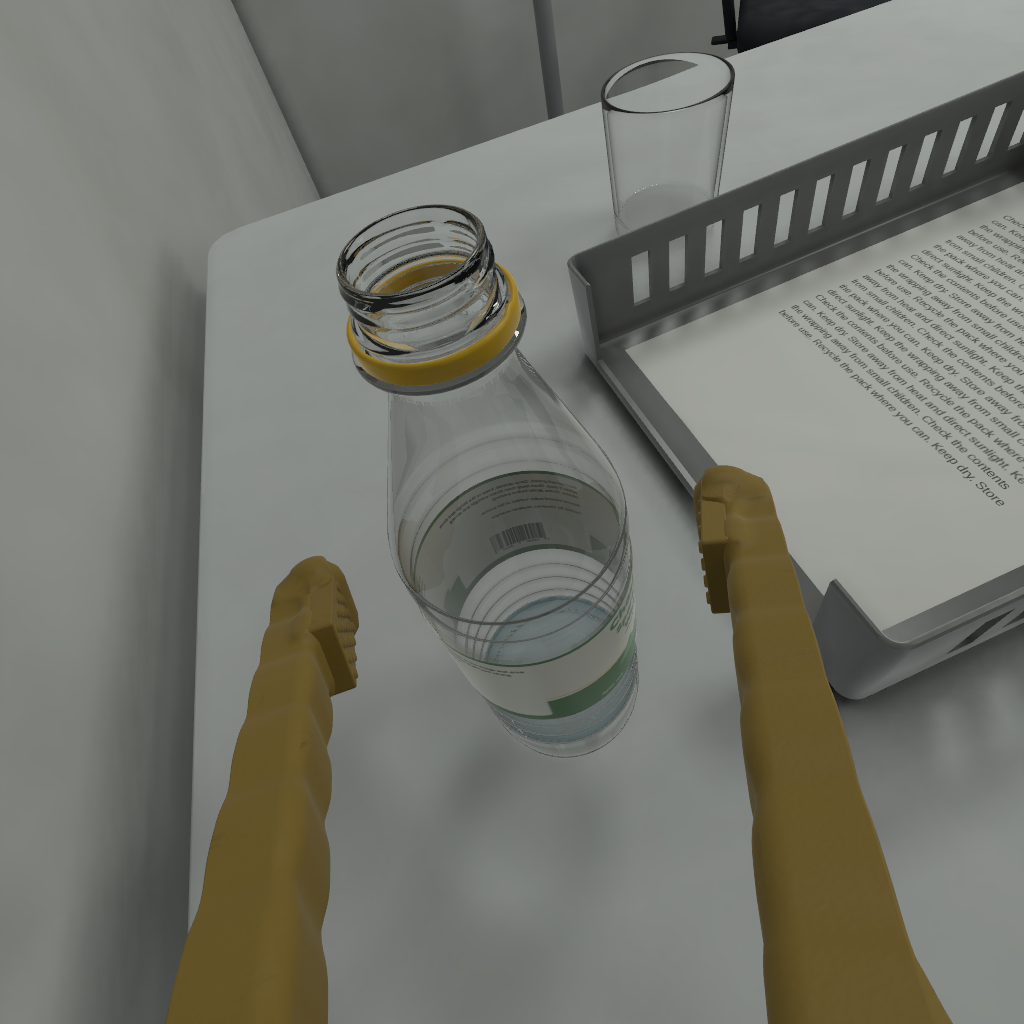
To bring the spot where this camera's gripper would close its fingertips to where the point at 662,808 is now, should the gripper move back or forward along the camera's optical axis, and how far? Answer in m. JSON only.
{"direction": "forward", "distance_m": 0.064}

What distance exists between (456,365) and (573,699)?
125mm

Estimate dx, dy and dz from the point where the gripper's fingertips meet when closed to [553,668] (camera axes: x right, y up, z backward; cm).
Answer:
(0.9, -3.1, 0.6)

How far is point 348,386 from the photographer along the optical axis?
0.414 metres

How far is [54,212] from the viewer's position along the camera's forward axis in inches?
15.77

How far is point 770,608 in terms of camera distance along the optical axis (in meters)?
0.105

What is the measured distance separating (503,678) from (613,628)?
0.034 metres

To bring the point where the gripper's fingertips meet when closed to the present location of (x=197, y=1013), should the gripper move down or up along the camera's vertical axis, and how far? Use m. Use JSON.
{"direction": "down", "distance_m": 0.039}

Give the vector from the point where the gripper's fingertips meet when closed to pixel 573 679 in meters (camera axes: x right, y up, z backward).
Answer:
(0.016, -0.037, -0.005)

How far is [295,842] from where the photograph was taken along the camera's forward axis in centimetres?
8.2

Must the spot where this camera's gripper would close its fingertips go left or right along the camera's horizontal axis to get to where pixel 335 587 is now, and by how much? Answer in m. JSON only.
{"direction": "left", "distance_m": 0.048}

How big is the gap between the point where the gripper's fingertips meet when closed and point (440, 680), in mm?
134

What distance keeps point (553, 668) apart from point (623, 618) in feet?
0.084

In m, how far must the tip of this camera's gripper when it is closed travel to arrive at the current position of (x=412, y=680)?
0.140

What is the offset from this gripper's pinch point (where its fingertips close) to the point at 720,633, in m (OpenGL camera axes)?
(0.090, -0.042, -0.098)

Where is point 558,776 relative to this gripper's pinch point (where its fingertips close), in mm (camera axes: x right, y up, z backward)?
(17, -97, -78)

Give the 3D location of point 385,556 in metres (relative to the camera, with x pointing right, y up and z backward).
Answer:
(-0.068, -0.024, -0.329)

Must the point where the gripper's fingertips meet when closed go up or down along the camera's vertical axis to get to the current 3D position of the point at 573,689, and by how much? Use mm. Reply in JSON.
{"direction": "down", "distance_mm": 42}

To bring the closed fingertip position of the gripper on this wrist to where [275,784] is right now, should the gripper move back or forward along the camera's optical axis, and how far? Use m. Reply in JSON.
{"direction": "back", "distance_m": 0.082}

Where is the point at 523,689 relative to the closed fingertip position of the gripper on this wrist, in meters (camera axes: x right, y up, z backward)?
(0.001, -0.040, -0.006)
